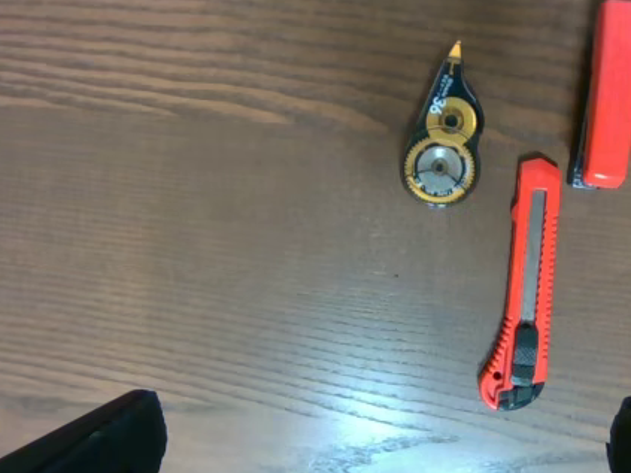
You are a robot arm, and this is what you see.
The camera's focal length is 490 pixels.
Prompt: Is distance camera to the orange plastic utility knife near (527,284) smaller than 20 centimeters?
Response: no

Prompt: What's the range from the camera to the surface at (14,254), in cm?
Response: about 35.0 centimeters

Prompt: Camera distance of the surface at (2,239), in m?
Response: about 0.352 meters

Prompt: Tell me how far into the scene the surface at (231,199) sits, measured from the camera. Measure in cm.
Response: about 31.8 centimeters

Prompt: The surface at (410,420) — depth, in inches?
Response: about 11.4 inches

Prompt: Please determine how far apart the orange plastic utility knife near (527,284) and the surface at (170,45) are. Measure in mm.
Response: about 269 millimeters

